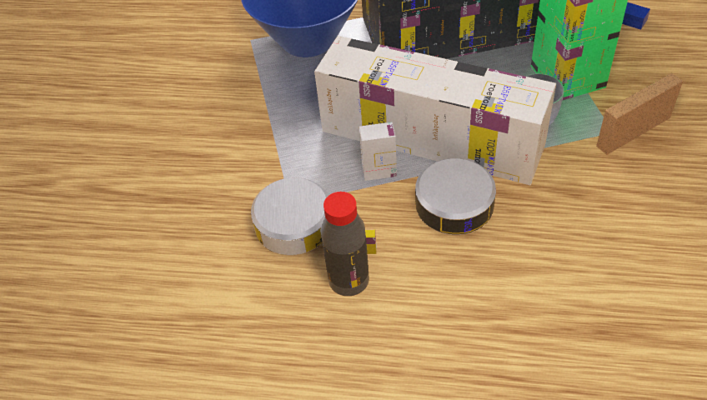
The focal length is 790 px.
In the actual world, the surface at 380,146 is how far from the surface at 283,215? 129 millimetres.
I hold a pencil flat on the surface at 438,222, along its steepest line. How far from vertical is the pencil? 0°.
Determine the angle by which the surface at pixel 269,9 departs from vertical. 28°.
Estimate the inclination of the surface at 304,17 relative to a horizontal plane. 60°.
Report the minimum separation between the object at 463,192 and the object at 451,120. 13 millimetres.
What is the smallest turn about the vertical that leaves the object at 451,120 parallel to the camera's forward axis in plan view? 63°.
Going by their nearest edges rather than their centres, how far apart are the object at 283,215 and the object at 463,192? 91 millimetres.
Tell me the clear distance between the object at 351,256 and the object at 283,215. 30 millimetres.
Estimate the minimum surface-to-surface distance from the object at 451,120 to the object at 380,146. 18 millimetres.
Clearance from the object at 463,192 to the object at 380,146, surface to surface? 34 millimetres.
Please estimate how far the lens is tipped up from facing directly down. 40°.
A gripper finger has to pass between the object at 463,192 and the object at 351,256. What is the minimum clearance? 83 millimetres.
